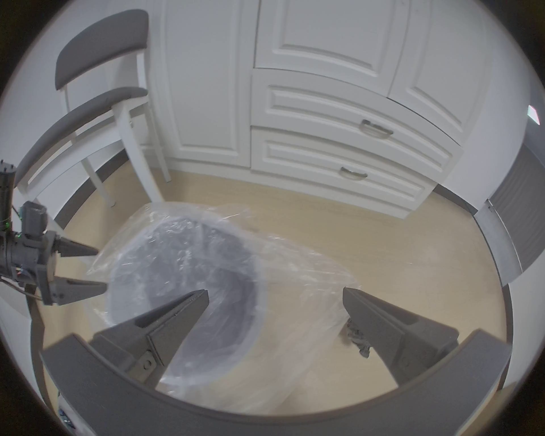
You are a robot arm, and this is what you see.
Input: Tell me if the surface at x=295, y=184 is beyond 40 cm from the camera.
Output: Yes.
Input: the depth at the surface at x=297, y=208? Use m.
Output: 0.584
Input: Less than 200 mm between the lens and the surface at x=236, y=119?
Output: No.
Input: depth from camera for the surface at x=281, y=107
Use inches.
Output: 15.0
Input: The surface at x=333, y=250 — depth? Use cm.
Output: 47.4
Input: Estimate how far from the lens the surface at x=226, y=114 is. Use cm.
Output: 43.4
